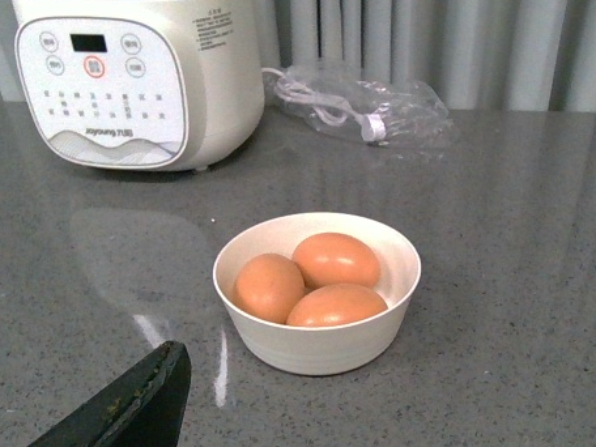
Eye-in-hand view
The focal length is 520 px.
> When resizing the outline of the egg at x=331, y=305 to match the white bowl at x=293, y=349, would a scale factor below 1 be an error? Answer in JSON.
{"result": "yes"}
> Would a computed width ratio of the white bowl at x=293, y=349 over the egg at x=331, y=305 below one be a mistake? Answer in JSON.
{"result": "yes"}
